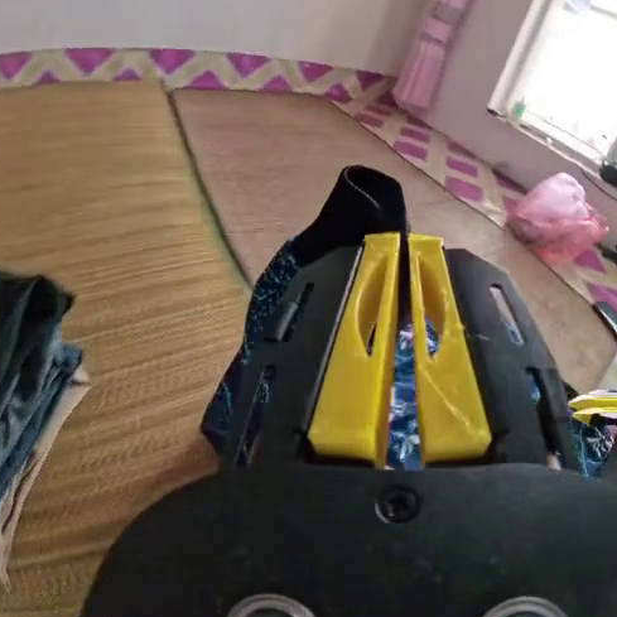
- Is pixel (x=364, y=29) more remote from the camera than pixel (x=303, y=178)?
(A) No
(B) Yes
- B
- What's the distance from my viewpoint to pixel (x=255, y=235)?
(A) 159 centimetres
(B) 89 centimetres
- B
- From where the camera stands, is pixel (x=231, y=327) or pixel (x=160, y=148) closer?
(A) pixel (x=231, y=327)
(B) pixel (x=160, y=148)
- A
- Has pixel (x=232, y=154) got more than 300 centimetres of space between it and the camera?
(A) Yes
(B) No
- B
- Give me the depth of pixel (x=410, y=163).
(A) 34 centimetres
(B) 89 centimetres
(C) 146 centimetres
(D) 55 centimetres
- C
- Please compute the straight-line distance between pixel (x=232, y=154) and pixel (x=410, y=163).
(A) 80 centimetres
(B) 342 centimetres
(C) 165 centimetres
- A
